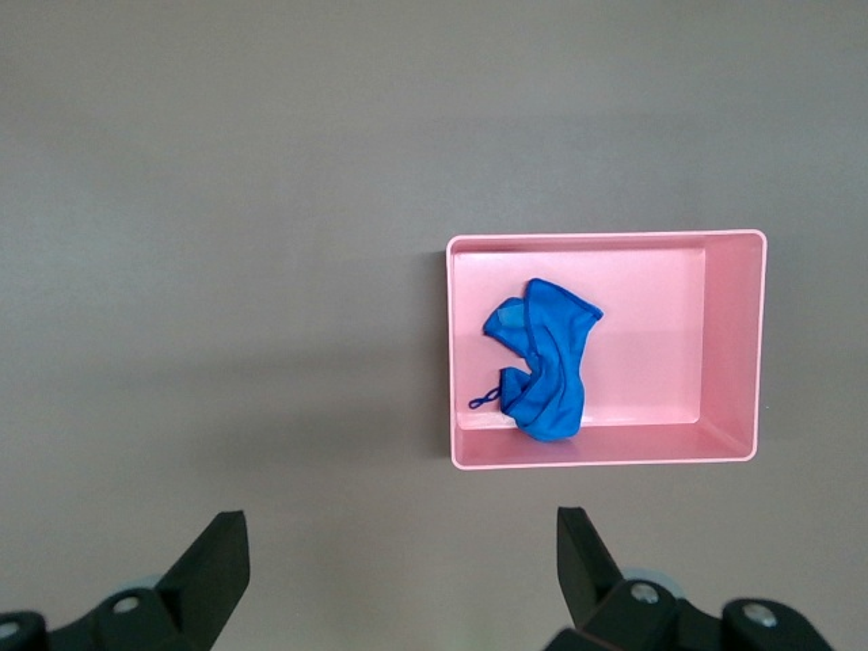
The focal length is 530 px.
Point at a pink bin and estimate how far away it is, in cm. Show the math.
Location: (670, 365)
Endpoints: (450, 353), (759, 345)
Size in pixels = √((759 − 450)² + (353 − 345)²) = 309 px
True size ≈ 33.4 cm
Distance = focal length × true size ÷ size in pixels = 530 × 33.4 ÷ 309 = 57.3 cm
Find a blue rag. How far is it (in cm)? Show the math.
Location: (544, 328)
Endpoints: (521, 429), (550, 283)
Size in pixels = √((550 − 521)² + (429 − 283)²) = 149 px
True size ≈ 17.3 cm
Distance = focal length × true size ÷ size in pixels = 530 × 17.3 ÷ 149 = 61.5 cm
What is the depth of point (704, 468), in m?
0.652
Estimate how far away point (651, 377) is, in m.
0.635
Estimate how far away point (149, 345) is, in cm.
62.8
